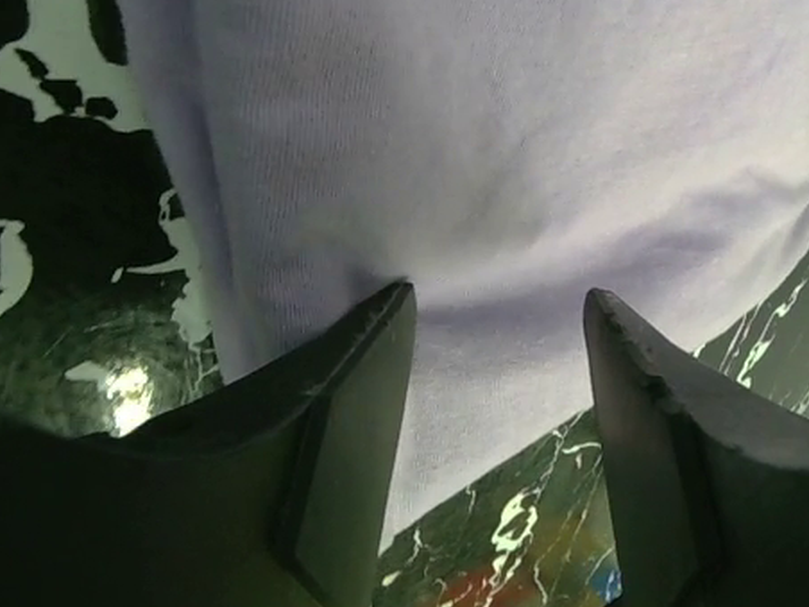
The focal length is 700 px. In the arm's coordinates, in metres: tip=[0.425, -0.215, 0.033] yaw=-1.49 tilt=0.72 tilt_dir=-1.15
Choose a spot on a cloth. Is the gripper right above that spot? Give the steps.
Cloth: at (512, 43)
Going straight down, the gripper lands at: (464, 276)
Gap right in the image ≈ 0.010 m
Gap up in the image ≈ 0.053 m
Image right, in the arm's axes = (cos(yaw), sin(yaw)) = (cos(-1.49), sin(-1.49)) = (0.081, -0.997)
Image up, in the arm's axes = (-sin(yaw), cos(yaw)) = (0.997, 0.081)
Move = gap right × image right + gap up × image up = 0.010 × (0.081, -0.997) + 0.053 × (0.997, 0.081) = (0.054, -0.006) m
New position = tip + move = (0.425, -0.215) + (0.054, -0.006) = (0.479, -0.221) m
Length of the move = √(0.054² + (-0.006)²) = 0.054 m
Lined up (within 0.02 m)? 0.054 ≥ 0.02, so no
